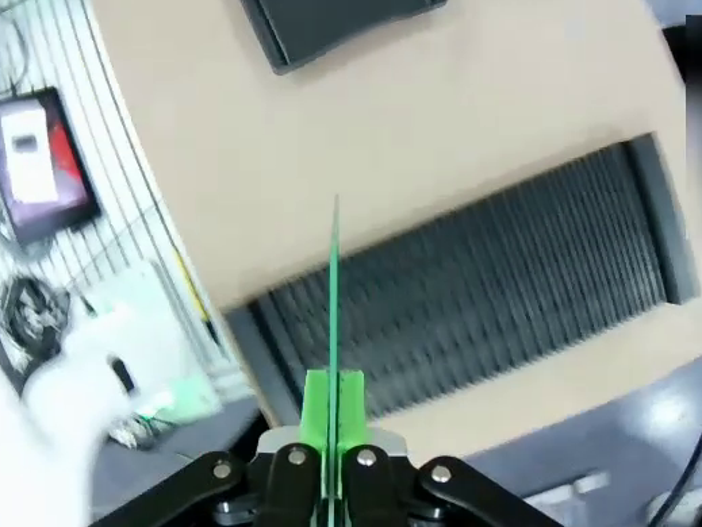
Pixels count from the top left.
From where the picture was taken, the point at (19, 181) is about 0.594 m away.
From where the picture was taken, the point at (91, 399) is about 0.498 m away.
From where the picture was taken, the point at (85, 279) is about 0.707 m away.
From where the picture was taken, the point at (598, 108) is about 0.447 m away.
